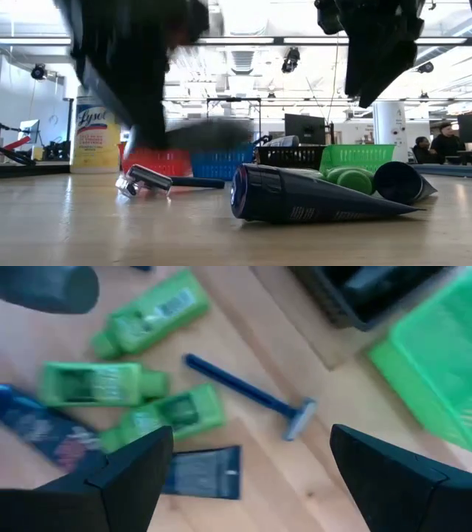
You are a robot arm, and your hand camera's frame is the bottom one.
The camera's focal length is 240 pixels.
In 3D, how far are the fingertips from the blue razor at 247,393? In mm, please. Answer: The gap is 98 mm.
